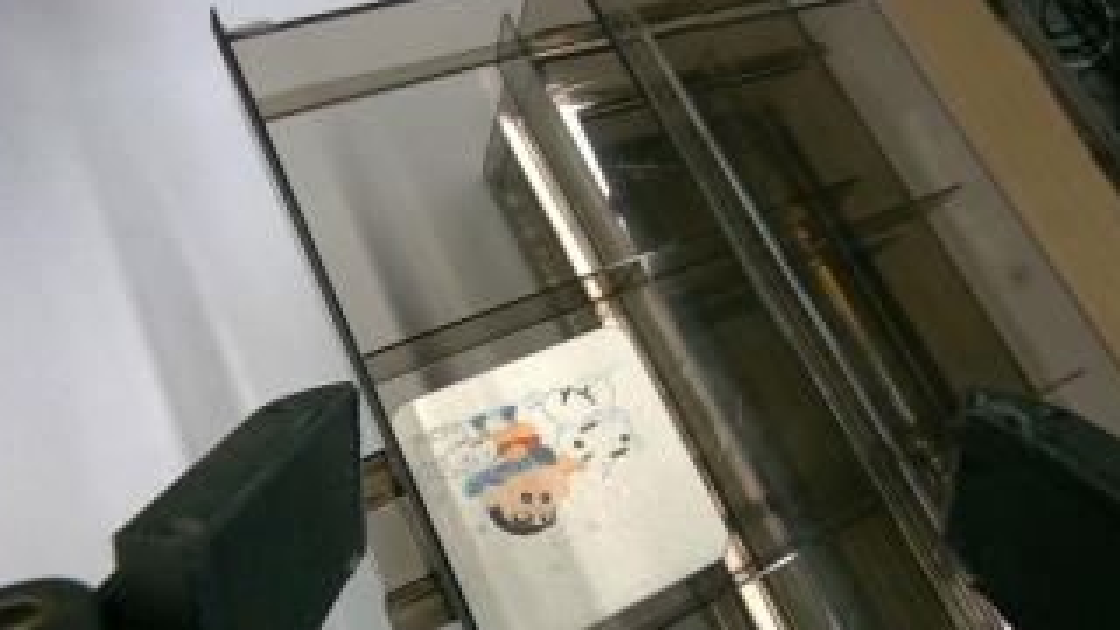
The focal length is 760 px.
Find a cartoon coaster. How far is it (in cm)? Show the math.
Location: (575, 516)
Edges: (497, 368), (618, 609)
Size in the image = sqrt((618 - 497)^2 + (609 - 368)^2) = 270 px
Real size ≈ 5.5 cm
Distance = focal length * real size / size in the image = 760 * 5.5 / 270 = 15.5 cm
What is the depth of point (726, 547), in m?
0.160
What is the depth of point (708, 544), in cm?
15.9
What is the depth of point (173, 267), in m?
0.231
